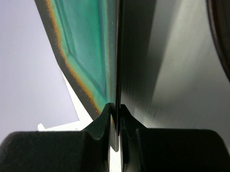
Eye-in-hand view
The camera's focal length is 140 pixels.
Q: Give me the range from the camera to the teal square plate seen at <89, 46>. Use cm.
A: The depth is 16.5 centimetres.
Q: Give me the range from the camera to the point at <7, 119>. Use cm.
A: The depth is 43.3 centimetres.
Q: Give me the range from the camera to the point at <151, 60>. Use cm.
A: The depth is 10.3 centimetres.
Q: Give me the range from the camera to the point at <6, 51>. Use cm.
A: The depth is 34.8 centimetres.
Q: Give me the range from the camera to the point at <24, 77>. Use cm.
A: The depth is 40.0 centimetres.
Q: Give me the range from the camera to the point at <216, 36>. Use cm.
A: The depth is 6.2 centimetres.
